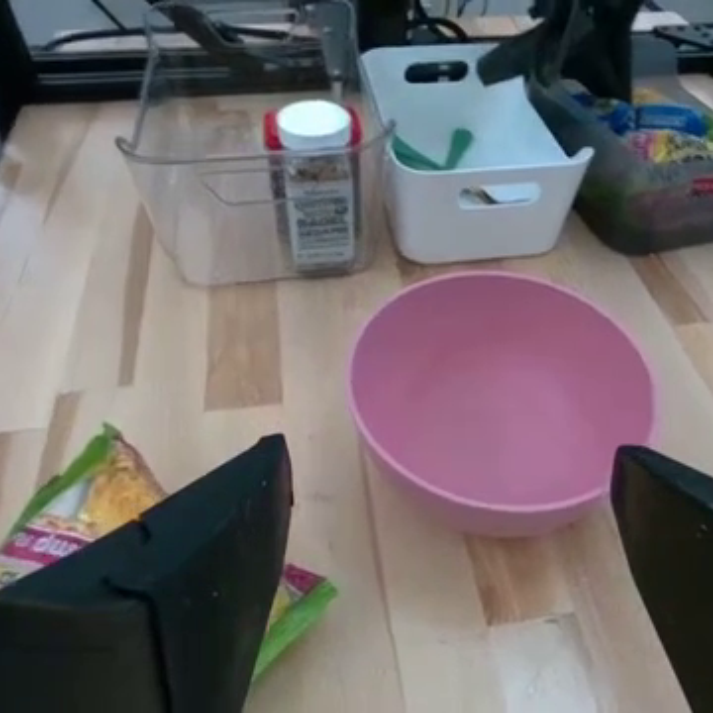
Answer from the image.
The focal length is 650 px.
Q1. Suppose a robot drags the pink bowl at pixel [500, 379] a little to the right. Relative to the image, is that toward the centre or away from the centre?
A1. away from the centre

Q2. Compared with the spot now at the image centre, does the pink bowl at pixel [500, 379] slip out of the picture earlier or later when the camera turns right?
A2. later

